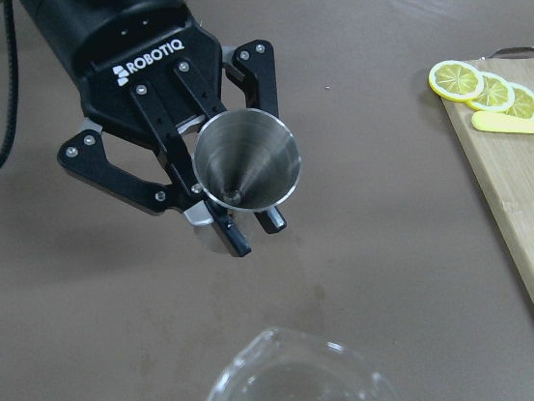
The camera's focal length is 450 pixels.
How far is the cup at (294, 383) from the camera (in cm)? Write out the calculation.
Physical span ≈ 14.2 cm
Opposite edges: (216, 383), (387, 383)
Span in pixels = 387 − 216 = 171 px
Depth = focal length × physical span / span in pixels = 450 × 14.2 / 171 = 37.4 cm
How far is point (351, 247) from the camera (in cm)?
42.4
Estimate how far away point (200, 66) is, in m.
0.236
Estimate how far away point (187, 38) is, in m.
0.236
